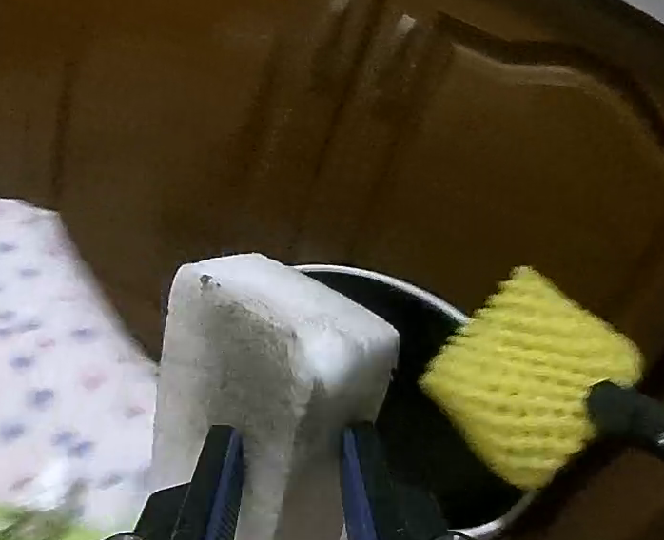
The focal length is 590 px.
[request] how far away is the spot at (198, 229) from the camera in this shot
[reply] Around 0.765m
[request] For this image, determine the depth of the spot at (497, 264).
[reply] Around 0.639m
[request] Next: depth of the spot at (548, 305) minus depth of the spot at (342, 380).
[reply] Around 0.123m
[request] Between the spot at (72, 337) and the spot at (579, 392), which is at greater depth?
[reply] The spot at (72, 337)
[request] How far apart, point to point, are the spot at (72, 337) and the spot at (342, 380)?
[reply] Around 0.229m
